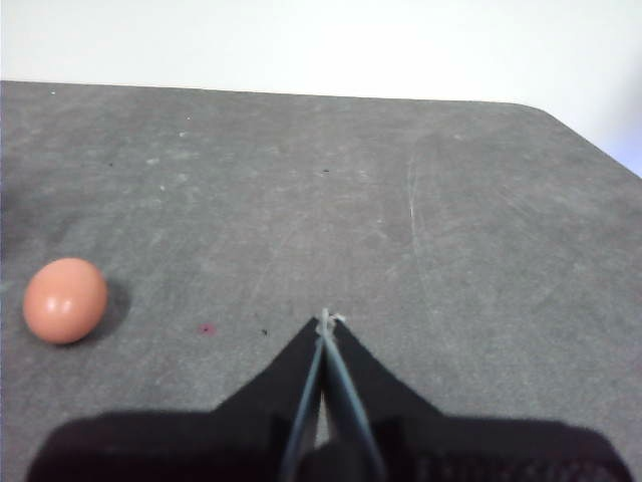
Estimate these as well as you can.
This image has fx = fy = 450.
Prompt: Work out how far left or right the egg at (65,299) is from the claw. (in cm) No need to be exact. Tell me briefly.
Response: 15 centimetres left.

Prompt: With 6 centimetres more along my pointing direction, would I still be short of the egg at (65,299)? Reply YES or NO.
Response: YES

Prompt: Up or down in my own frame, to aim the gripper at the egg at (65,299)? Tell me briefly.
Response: Move down.

